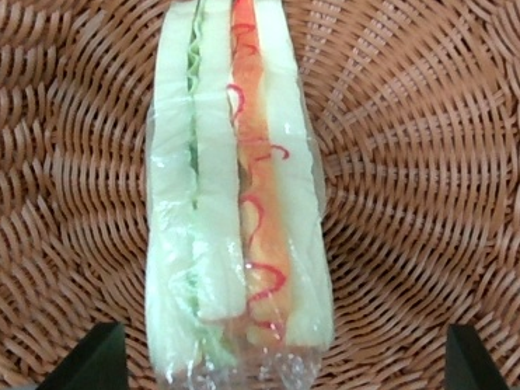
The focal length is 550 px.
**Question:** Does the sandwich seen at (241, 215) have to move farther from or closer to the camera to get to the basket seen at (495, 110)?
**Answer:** farther

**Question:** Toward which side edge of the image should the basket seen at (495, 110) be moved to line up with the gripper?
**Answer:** left

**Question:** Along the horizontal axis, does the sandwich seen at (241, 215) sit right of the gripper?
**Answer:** no

